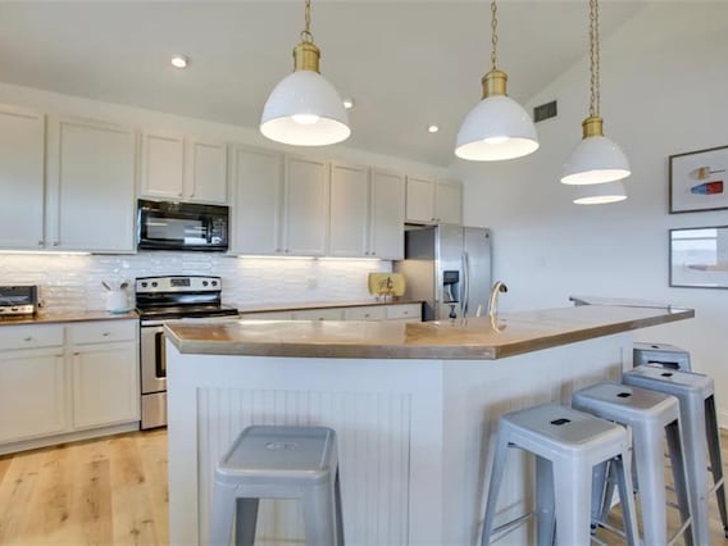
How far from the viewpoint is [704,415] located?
1782 millimetres

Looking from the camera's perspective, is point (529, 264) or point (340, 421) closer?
point (340, 421)

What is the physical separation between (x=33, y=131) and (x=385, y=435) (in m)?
3.20

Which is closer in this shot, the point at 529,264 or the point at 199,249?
the point at 199,249

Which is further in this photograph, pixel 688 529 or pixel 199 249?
pixel 199 249

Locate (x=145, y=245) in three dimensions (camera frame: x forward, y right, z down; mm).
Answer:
(3181, -1784, -225)

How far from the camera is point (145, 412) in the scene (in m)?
2.97

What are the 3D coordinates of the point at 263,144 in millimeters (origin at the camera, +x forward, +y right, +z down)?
(3999, -1028, -1313)

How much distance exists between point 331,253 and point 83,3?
2.67 m

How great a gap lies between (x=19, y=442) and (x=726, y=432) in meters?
5.12

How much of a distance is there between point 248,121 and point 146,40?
3.77 feet

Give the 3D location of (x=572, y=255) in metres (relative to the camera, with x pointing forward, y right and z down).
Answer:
(4.14, 2.16, -0.18)

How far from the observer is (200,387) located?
4.52 feet

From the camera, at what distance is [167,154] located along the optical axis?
10.7 feet

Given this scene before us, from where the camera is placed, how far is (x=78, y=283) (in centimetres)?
316

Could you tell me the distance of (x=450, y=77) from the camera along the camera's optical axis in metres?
3.84

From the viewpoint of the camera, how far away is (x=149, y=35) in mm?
2724

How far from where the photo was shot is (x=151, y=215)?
319 centimetres

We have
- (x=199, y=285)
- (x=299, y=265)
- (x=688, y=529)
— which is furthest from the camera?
(x=299, y=265)

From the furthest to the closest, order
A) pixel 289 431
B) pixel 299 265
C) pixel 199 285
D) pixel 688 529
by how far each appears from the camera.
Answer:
pixel 299 265 > pixel 199 285 > pixel 688 529 > pixel 289 431

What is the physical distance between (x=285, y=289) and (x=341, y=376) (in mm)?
2918

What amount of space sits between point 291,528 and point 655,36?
4609mm

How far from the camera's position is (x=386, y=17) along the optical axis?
302cm
